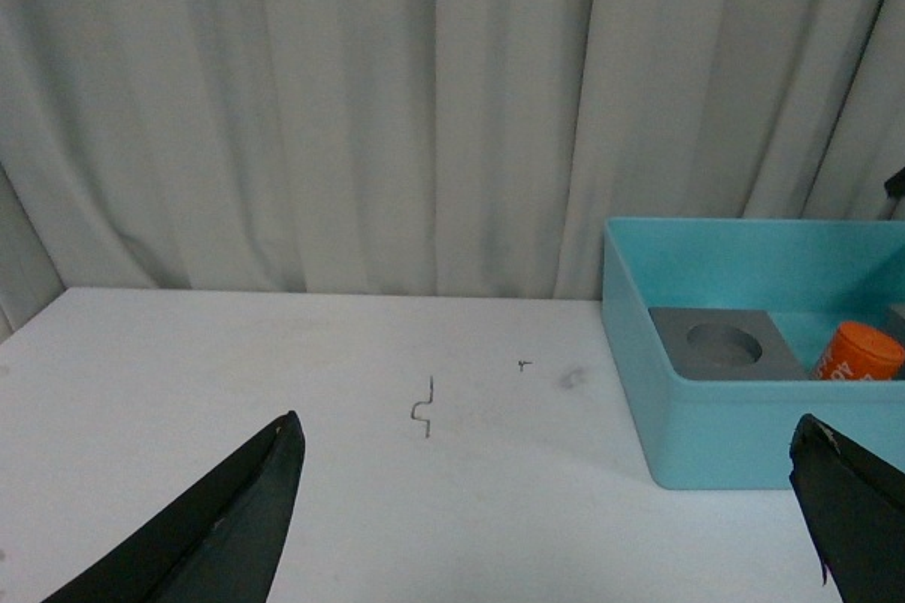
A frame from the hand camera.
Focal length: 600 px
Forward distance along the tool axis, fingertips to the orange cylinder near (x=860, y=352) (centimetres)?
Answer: around 25.9 cm
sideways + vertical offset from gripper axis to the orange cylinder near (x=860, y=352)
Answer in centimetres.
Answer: 25.5 cm to the right, then 17.2 cm down
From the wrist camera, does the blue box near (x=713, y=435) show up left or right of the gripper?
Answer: right
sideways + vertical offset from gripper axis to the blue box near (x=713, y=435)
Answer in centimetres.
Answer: 13.9 cm to the right, then 19.8 cm down
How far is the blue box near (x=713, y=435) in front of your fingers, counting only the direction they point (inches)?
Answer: around 8.1 in
